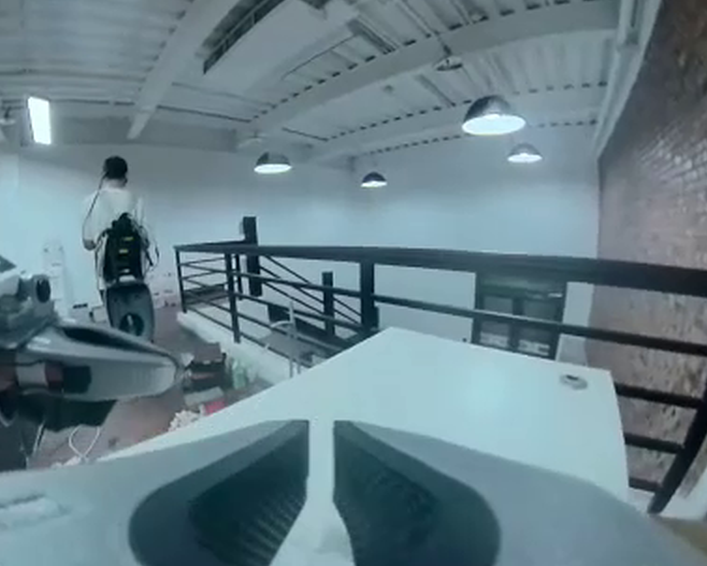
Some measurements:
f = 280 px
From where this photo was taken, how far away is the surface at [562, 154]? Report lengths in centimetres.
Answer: 426.6 cm, roughly.
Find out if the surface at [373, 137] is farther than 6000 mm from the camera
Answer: No.
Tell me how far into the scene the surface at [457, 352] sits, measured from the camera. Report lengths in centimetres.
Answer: About 70.7 cm.
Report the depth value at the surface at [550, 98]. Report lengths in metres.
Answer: Around 3.240 m.
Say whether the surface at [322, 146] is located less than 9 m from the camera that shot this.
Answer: Yes.
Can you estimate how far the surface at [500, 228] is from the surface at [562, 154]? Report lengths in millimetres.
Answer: approx 1785 mm
